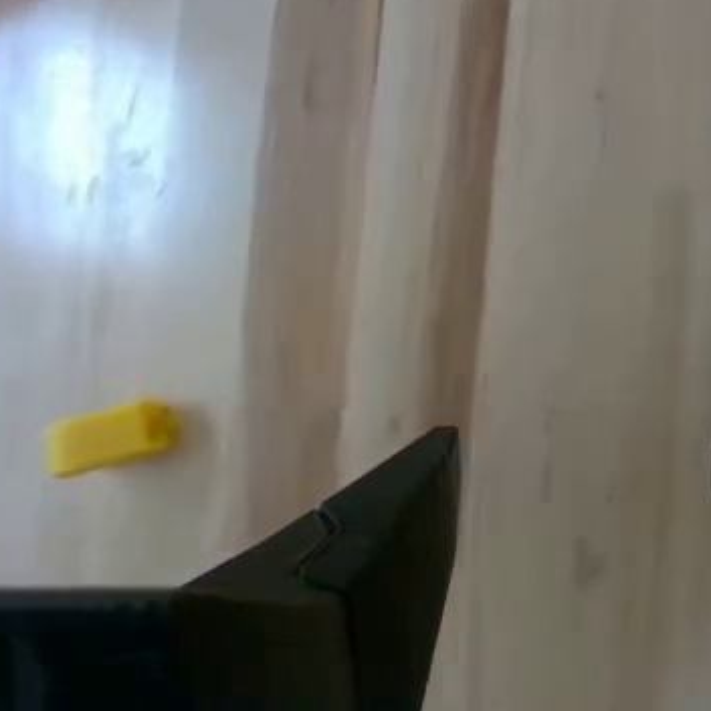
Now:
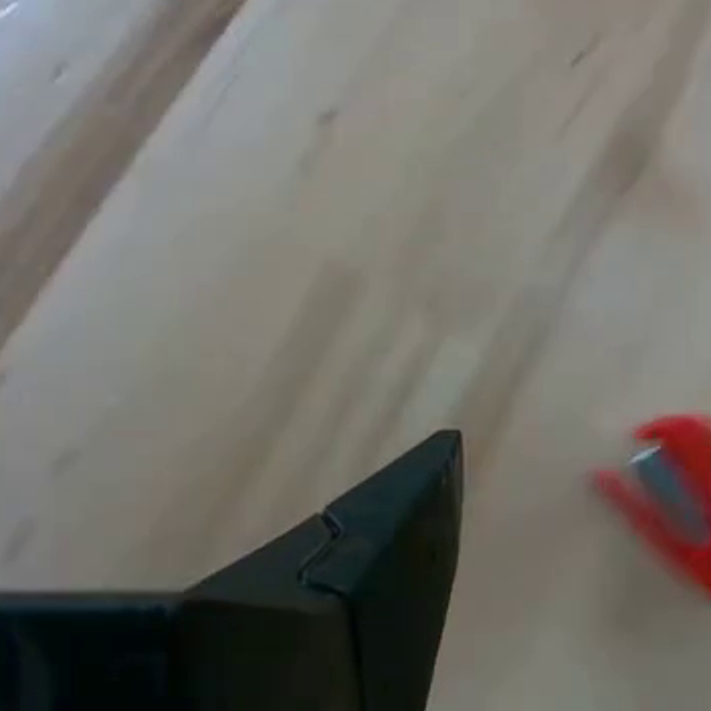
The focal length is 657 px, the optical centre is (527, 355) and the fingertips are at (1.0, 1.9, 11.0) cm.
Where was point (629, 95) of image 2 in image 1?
out of view
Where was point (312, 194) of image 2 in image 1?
[620, 152]
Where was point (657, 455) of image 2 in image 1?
out of view
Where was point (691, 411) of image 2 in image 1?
out of view
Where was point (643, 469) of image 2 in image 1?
out of view
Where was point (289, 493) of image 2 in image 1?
[709, 393]
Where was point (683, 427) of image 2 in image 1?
out of view
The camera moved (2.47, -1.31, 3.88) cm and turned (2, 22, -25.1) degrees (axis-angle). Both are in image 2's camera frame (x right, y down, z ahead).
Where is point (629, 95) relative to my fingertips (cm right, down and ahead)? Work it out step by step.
Match in image 1: out of view, so can't triangulate
Estimated depth: about 15.6 cm
Right of the camera = (x - centre x) * depth / focal length = (629 - 527) * 15.6 / 657 = 2.4 cm
Down from the camera = (y - centre y) * depth / focal length = (95 - 355) * 15.6 / 657 = -6.2 cm
From the fingertips = (right, down, depth) - fingertips = (2.4, -6.2, 15.6) - (1.0, 1.9, 11.0) = (1.4, -8.1, 4.6) cm
Between the fingers? no
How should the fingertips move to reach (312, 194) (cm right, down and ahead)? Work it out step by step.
Match in image 1: (620, 152)
Lens distortion: small
With the camera's turn undone = (620, 152) rotated by (-2, -22, 25.1) degrees = (445, 180)
Disparity in x = 445 - 312 = 133 px
Pixels from centre = 445 - 527 = -82 px
Depth = (focal length * move right - pixels from centre * move ahead) / disparity = (657 * 2.47 - (-82) * 3.88) / 133 = (1622.79 - (-318.16)) / 133 = 1940.95 / 133 = 14.6 cm
Right of the camera = (x - centre x) * depth / focal length = (312 - 527) * 14.6 / 657 = -4.8 cm
Down from the camera = (y - centre y) * depth / focal length = (194 - 355) * 14.6 / 657 = -3.6 cm
From the fingertips = (right, down, depth) - fingertips = (-4.8, -3.6, 14.6) - (1.0, 1.9, 11.0) = (-5.8, -5.5, 3.6) cm
Between the fingers? no
